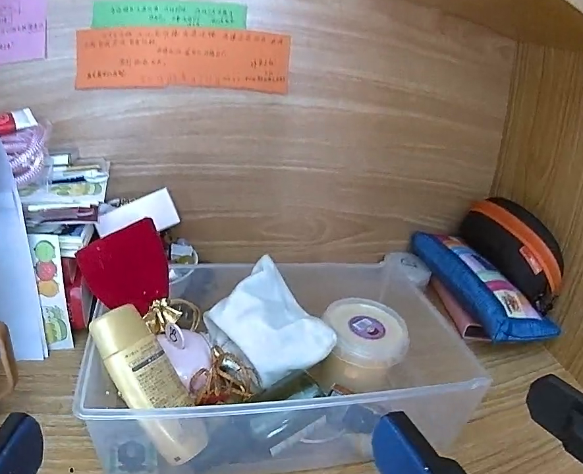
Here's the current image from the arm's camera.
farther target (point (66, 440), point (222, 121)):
Point (222, 121)
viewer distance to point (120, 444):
183 mm
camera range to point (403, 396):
218 mm
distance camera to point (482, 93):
469 mm
